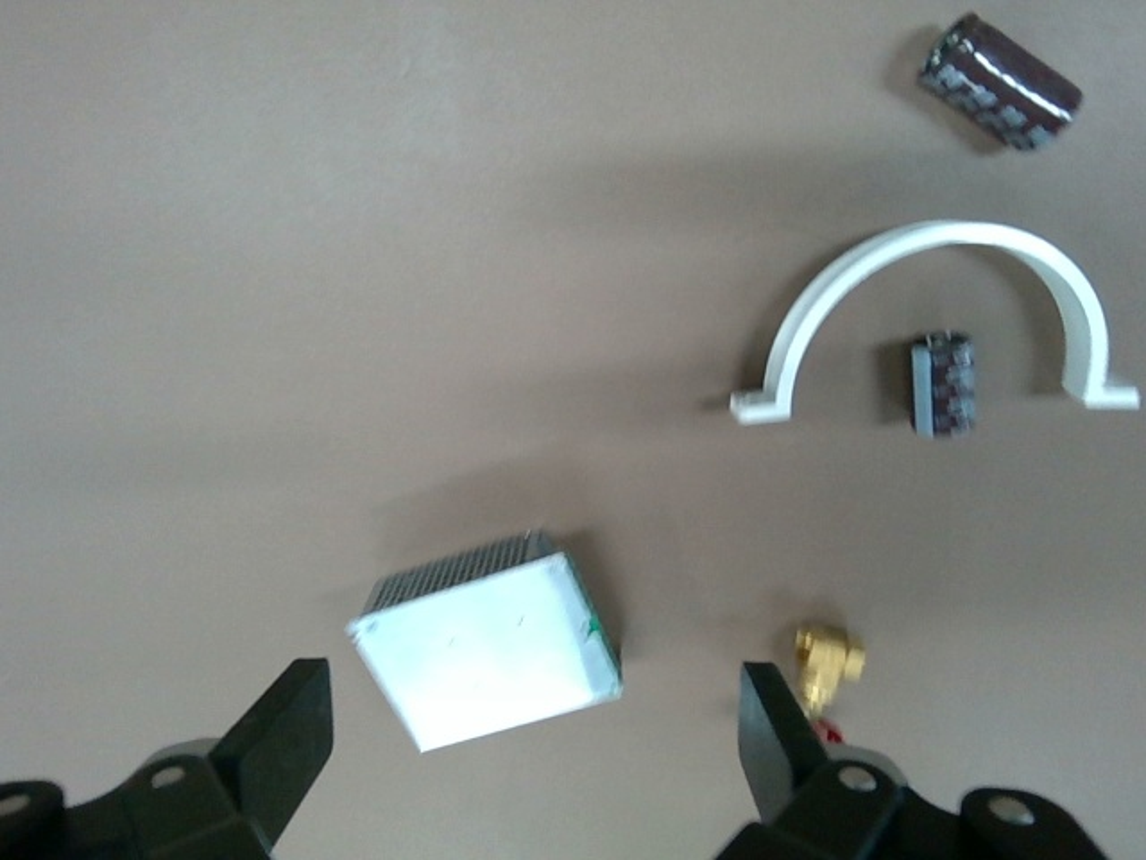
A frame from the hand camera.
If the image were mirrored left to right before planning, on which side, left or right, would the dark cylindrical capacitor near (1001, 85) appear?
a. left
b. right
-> a. left
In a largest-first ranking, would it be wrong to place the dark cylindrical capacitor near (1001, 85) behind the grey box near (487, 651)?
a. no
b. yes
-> a. no
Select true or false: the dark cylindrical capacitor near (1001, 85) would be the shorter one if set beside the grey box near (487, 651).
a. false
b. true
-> b. true
